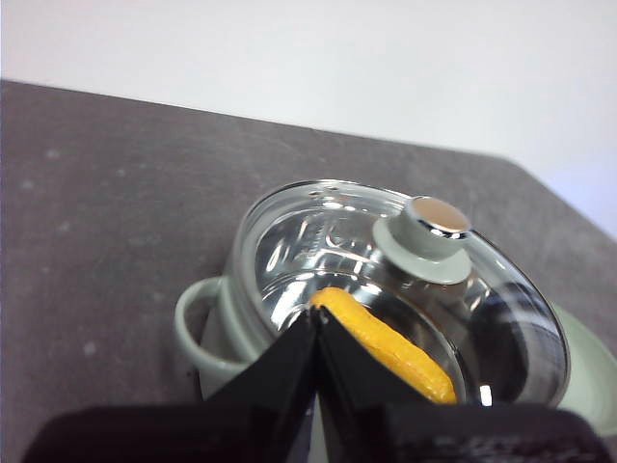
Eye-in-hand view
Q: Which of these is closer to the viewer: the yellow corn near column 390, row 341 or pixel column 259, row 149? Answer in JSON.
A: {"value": "yellow corn near column 390, row 341"}
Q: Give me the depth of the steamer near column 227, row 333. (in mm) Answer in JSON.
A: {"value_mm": 256}
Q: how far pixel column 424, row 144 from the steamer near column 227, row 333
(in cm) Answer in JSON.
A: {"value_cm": 81}
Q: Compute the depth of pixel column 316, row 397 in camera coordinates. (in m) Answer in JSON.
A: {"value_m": 0.12}
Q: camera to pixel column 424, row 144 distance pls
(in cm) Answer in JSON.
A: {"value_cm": 97}
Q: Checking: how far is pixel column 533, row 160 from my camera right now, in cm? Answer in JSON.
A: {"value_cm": 109}
